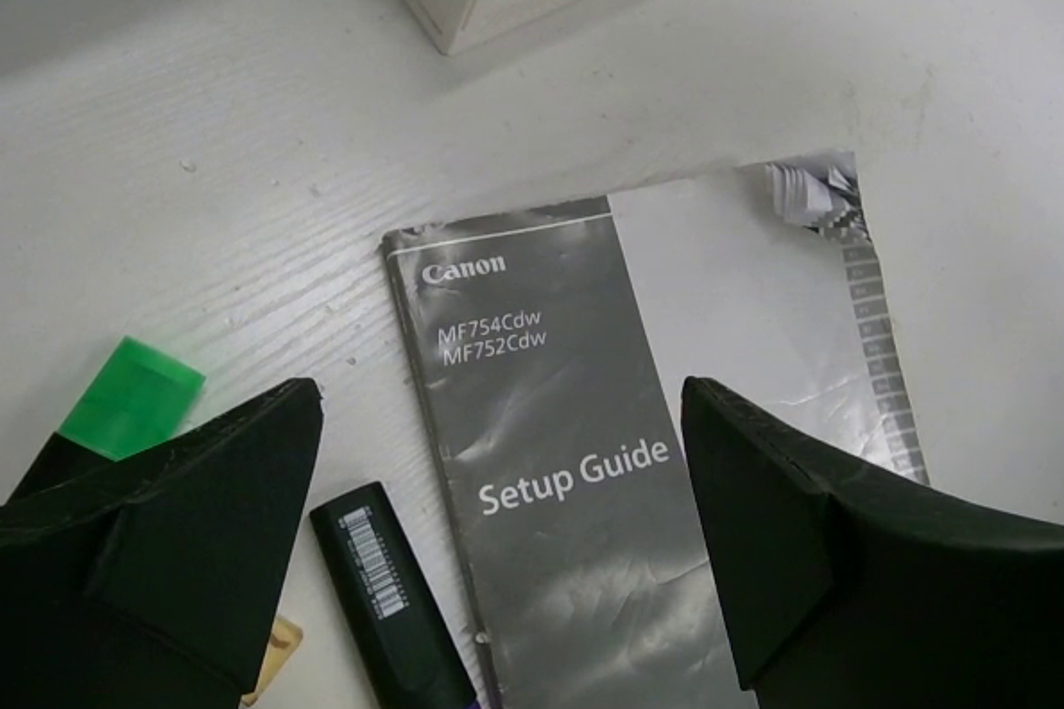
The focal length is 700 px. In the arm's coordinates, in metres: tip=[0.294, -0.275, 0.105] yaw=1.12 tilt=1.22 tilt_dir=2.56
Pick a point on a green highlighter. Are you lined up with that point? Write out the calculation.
Green highlighter: pixel (145, 391)
Spot straight below the gripper: (411, 446)
Gap right in the image ≈ -0.081 m
Gap up in the image ≈ 0.011 m
Image right, in the arm's axes = (cos(yaw), sin(yaw)) = (cos(1.12), sin(1.12)) = (0.436, 0.900)
Image up, in the arm's axes = (-sin(yaw), cos(yaw)) = (-0.900, 0.436)
Move = gap right · image right + gap up · image up = -0.081 · (0.436, 0.900) + 0.011 · (-0.900, 0.436) = (-0.045, -0.068) m
Target = tip + move = (0.294, -0.275) + (-0.045, -0.068) = (0.249, -0.343) m
Distance to move = √((-0.045)² + (-0.068)²) = 0.082 m
Lined up (within 0.02 m)? 0.082 ≥ 0.02, so no
